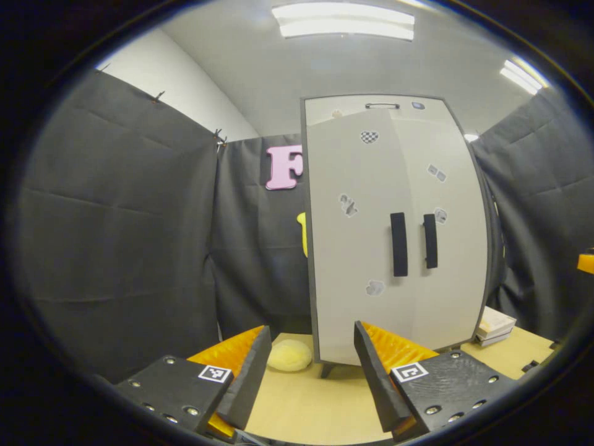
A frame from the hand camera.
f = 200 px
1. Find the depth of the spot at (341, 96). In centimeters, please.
Maybe 53.6 cm.
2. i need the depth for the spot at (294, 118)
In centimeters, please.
258.8 cm from the camera.
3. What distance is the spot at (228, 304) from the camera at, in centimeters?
Roughly 107.6 cm from the viewpoint.
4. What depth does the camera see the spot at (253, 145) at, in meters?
It's about 1.296 m away.
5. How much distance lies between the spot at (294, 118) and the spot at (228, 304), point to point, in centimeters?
Roughly 281.6 cm in a straight line.
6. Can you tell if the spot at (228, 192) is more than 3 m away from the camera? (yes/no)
no
